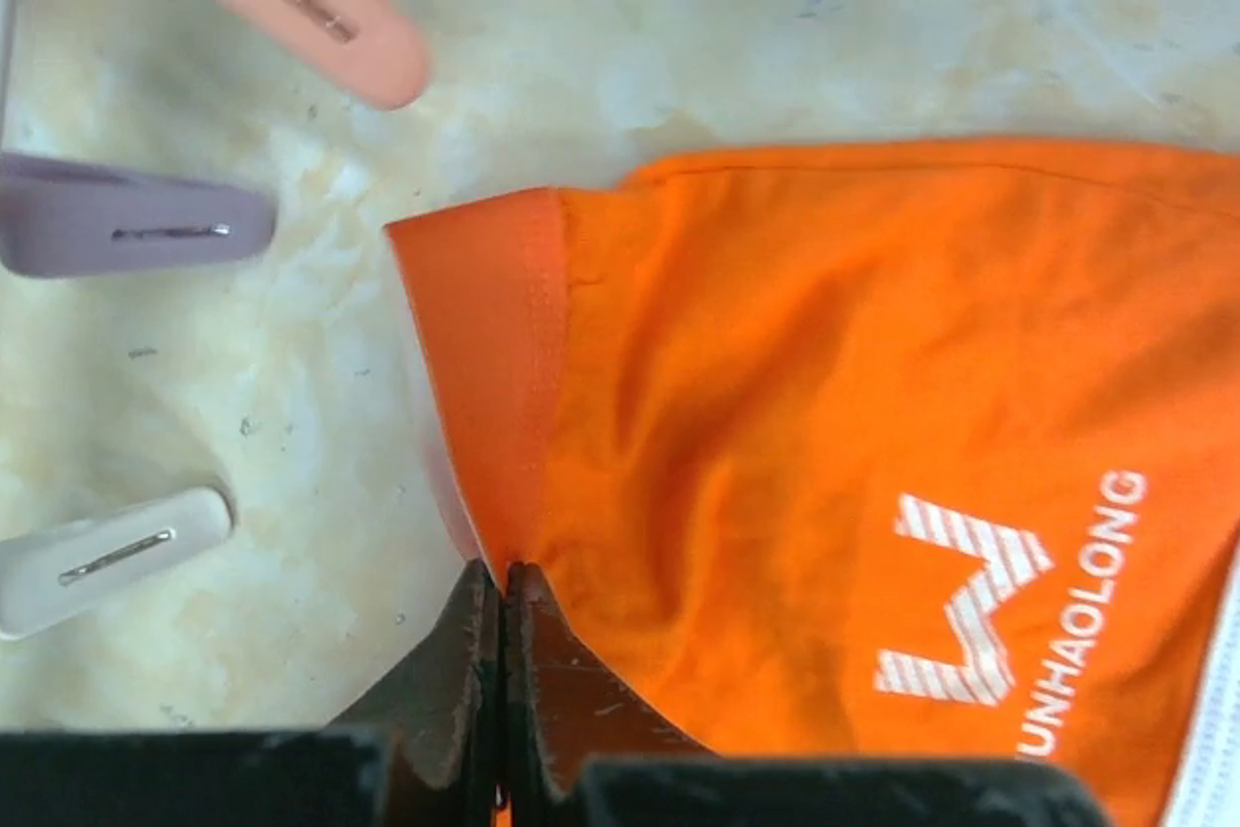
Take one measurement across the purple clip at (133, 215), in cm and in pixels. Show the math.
Actual size ~ 1.6 cm
Endpoints: (125, 269), (140, 175)
Apparent size = sqrt((140 - 125)**2 + (269 - 175)**2) = 95 px
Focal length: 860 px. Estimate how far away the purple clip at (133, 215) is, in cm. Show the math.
Distance = focal length * actual size / apparent size = 860 * 1.6 / 95 = 14.5 cm
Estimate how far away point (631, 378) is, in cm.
16.6
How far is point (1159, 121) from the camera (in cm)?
13.9
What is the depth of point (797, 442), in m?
0.159
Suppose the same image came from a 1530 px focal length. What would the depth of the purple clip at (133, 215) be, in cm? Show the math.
Distance = focal length * actual size / apparent size = 1530 * 1.6 / 95 = 25.8 cm
